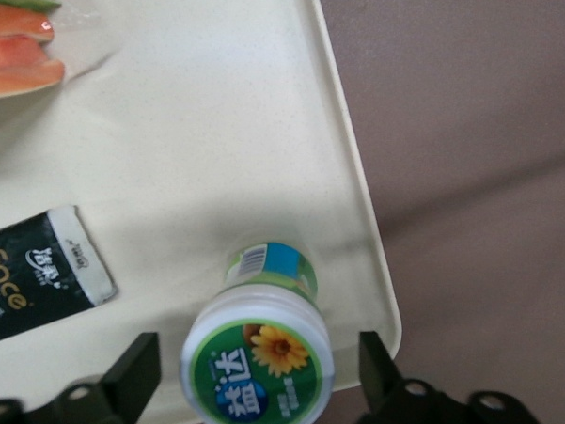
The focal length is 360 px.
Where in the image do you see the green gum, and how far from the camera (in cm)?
(258, 363), 12.0 cm

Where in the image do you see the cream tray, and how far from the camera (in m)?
(215, 128), 0.187 m

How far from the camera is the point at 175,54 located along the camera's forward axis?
0.593 feet

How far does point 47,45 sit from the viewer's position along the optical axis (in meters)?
0.180

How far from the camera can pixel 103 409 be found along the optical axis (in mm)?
91

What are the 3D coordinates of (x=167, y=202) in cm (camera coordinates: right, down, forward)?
(-6.2, -0.5, 19.5)

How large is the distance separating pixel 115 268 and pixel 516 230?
223 mm

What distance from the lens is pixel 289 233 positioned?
19.7 centimetres

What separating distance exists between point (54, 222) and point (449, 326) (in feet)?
0.718

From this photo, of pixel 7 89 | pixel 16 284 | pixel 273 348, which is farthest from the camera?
pixel 16 284

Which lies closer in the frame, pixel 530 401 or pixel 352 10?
pixel 352 10

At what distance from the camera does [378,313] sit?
20.3 centimetres

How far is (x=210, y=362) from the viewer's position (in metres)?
0.121

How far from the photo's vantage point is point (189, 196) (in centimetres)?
19.5

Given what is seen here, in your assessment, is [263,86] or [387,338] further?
[387,338]

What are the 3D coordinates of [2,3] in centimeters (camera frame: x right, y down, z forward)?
(-12.2, -9.1, 15.8)

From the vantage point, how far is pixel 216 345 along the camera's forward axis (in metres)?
0.120

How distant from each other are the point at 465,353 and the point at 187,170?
190 mm

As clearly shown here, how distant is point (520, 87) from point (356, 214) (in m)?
0.104
